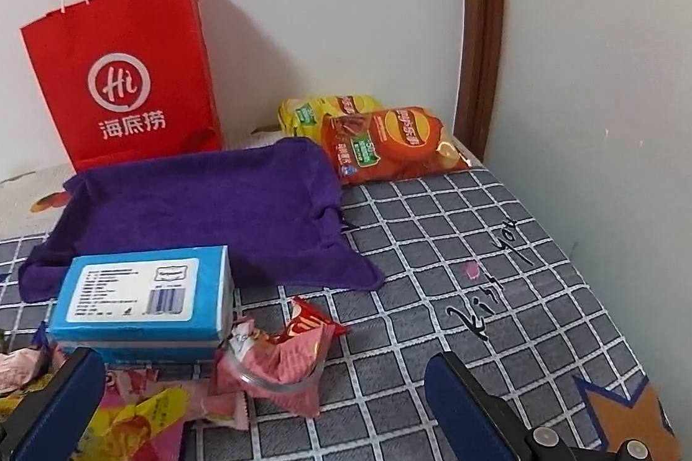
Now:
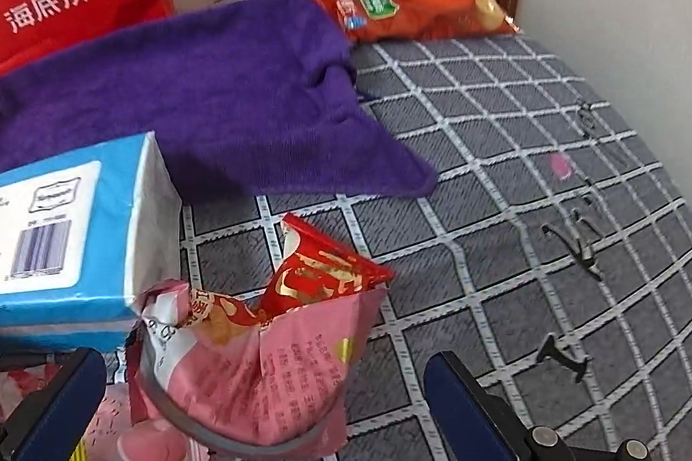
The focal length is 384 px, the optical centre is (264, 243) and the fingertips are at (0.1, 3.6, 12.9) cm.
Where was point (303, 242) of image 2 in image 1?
[302, 311]
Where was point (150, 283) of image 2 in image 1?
[225, 324]
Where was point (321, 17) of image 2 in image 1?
[327, 168]
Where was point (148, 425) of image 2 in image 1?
[215, 397]
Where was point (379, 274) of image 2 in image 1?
[343, 330]
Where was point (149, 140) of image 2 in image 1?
[225, 250]
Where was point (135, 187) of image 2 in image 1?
[220, 276]
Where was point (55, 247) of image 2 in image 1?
[175, 301]
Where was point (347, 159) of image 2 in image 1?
[331, 268]
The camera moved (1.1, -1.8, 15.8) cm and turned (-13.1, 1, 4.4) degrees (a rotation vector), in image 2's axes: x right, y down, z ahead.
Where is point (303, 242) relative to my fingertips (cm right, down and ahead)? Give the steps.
In image 1: (302, 311)
Lens distortion: too large to triangulate
Depth by eye ≈ 16.4 cm
Right of the camera = (x - centre x) * depth / focal length = (303 - 264) * 16.4 / 384 = 1.7 cm
Down from the camera = (y - centre y) * depth / focal length = (242 - 243) * 16.4 / 384 = 0.0 cm
Offset = (right, down, depth) - fingertips = (1.7, 0.0, 16.4) - (0.1, 3.6, 12.9) = (1.6, -3.6, 3.5) cm
Between the fingers? no
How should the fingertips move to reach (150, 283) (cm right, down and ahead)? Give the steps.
In image 1: (225, 324)
Lens distortion: small
Corrected for the turn = (225, 324) rotated by (13.1, -1, -4.4) degrees = (222, 238)
Parallax in x = 222 - 150 = 72 px
Pixels from centre = 222 - 264 = -42 px
Depth = (focal length * move right - pixels from centre * move ahead) / parallax = (384 * 1.1 - (-42) * 15.8) / 72 = (422.4 - (-663.6)) / 72 = 1086 / 72 = 15.1 cm
Right of the camera ≈ -4.7 cm
Down from the camera ≈ 1.6 cm
Offset = (right, down, depth) - fingertips = (-4.7, 1.6, 15.1) - (0.1, 3.6, 12.9) = (-4.8, -2.0, 2.2) cm
Between the fingers? no
